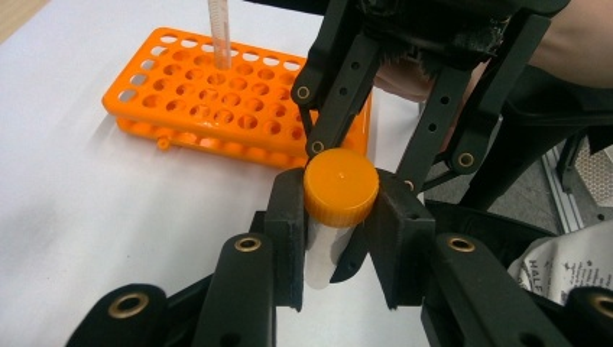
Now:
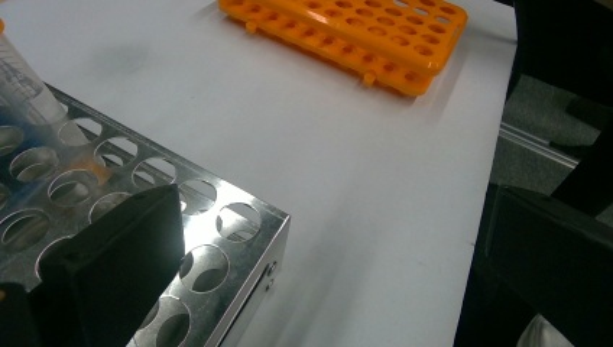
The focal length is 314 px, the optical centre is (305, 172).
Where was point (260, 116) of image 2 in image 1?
[207, 254]
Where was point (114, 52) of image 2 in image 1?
[14, 226]
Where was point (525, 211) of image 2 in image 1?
on the gripper
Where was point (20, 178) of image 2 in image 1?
out of view
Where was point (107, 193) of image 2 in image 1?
out of view
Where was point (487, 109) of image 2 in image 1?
hidden
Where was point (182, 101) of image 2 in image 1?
[119, 266]
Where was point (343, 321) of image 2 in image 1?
out of view
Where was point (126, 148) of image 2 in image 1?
out of view
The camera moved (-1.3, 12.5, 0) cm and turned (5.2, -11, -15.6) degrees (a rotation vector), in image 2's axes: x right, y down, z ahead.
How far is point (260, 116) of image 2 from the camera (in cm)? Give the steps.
In image 1: (207, 254)
Lens distortion: small
With the camera's turn undone = (207, 254) rotated by (-5.2, 11, 15.6) degrees = (246, 259)
Shift in y = 259 - 116 = 143 px
Pixels from centre = 259 - 172 = 87 px
Depth = (focal length * move down - pixels from centre * move ahead) / shift = (314 * 12.5 - 87 * 0) / 143 = (3925 - 0) / 143 = 3925 / 143 = 27.4 cm
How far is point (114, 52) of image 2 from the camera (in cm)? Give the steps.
In image 1: (14, 226)
Lens distortion: small
With the camera's turn undone = (14, 226) rotated by (-5.2, 11, 15.6) degrees = (101, 183)
Shift in y = 183 - 52 = 131 px
Pixels from centre = 183 - 172 = 11 px
Depth = (focal length * move down - pixels from centre * move ahead) / shift = (314 * 12.5 - 11 * 0) / 131 = (3925 - 0) / 131 = 3925 / 131 = 30.0 cm
